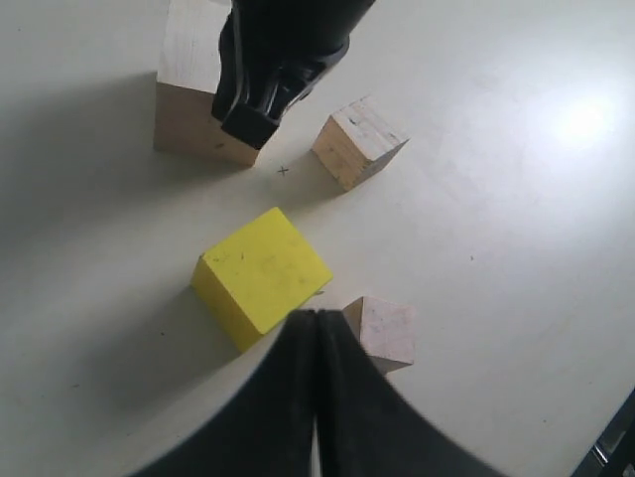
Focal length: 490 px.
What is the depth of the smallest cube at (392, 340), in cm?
31.2
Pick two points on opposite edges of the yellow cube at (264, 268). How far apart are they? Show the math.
True size ≈ 7.7 cm
Opposite edges: (212, 311), (302, 238)
Apparent size = √((302 − 212)² + (311 − 238)²) = 116 px
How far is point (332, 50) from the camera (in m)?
0.250
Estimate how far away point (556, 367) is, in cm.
40.5
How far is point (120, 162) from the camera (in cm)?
35.9
